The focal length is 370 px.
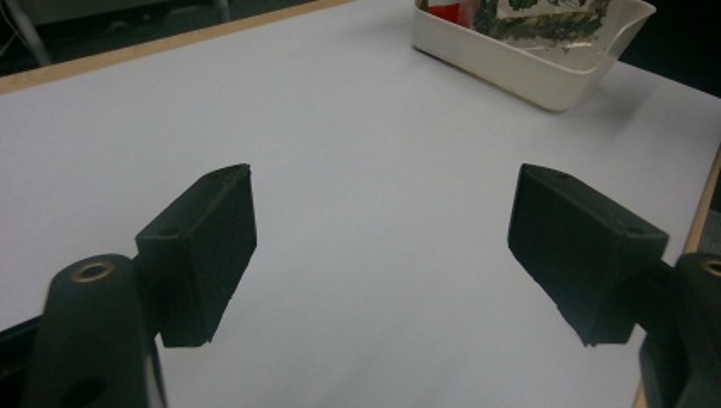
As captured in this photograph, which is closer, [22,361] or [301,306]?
[22,361]

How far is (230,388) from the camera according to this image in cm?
17.9

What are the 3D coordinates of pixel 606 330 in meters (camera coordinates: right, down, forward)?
(0.053, 0.027, 0.079)

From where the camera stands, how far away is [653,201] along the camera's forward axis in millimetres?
315

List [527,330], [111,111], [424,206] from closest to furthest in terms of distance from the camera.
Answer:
[527,330], [424,206], [111,111]

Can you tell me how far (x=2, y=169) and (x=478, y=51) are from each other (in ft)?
1.452

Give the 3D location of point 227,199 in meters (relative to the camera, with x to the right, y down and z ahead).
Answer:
(-0.032, -0.001, 0.088)

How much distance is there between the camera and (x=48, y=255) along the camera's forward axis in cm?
22.1

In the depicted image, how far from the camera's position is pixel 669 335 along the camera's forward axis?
0.063 m

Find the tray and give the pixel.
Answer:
(543, 68)

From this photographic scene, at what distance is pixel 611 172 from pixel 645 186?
30 millimetres

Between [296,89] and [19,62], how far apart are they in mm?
1784

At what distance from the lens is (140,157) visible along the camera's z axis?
0.289 metres

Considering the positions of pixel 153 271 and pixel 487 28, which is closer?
pixel 153 271

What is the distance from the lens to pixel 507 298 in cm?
23.3

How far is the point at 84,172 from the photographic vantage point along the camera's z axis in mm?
271

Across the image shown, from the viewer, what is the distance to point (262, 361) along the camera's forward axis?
0.191 metres
